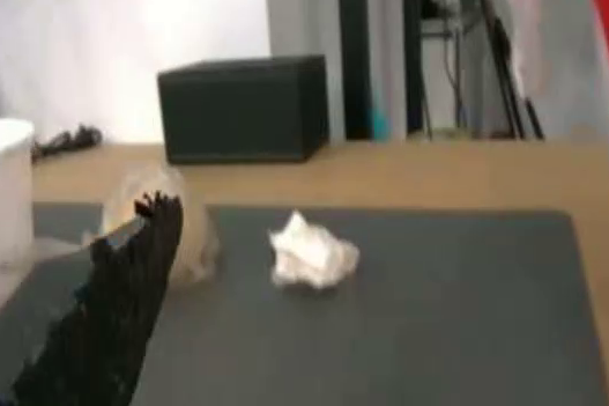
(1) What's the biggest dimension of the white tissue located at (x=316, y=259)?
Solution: 2.7in
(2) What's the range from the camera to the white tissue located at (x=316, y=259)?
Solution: 17.2in
